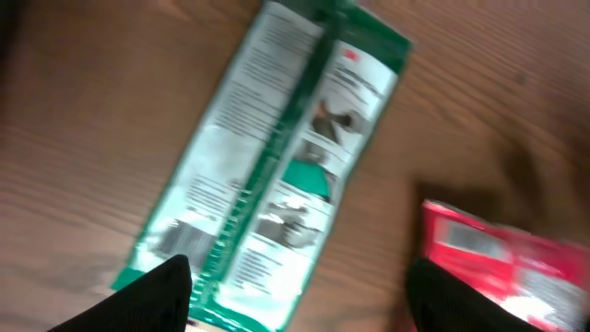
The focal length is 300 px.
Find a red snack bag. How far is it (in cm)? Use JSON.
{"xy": [525, 268], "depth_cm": 24.1}
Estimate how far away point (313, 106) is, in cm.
24.8
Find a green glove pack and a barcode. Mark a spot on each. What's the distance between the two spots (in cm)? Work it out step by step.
Green glove pack: pixel (242, 216), depth ≈ 23.8 cm
Barcode: pixel (185, 240), depth ≈ 23.0 cm
Gap in the image plane ≈ 4.6 cm
Depth gap = 23.8 - 23.0 = 0.8 cm
Straight-line distance = √(gap in the image plane² + depth gap²) = √(4.6² + 0.8²) = 4.7 cm
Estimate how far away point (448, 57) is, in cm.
30.7
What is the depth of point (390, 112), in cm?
29.0
